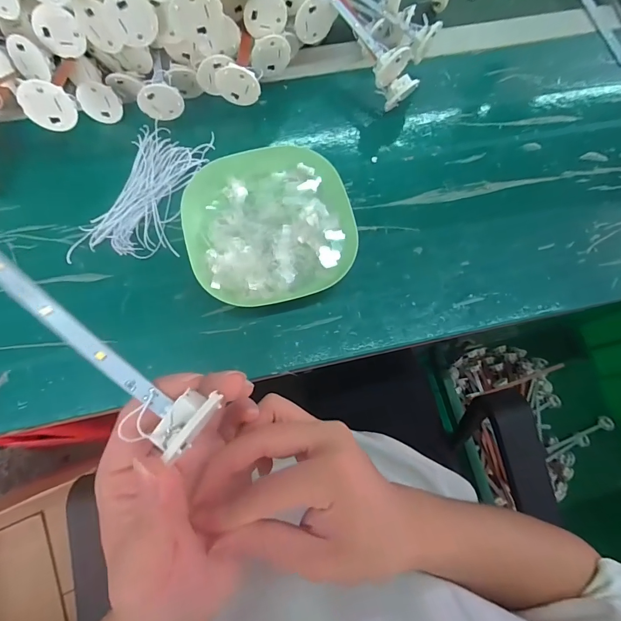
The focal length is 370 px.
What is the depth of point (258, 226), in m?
0.31
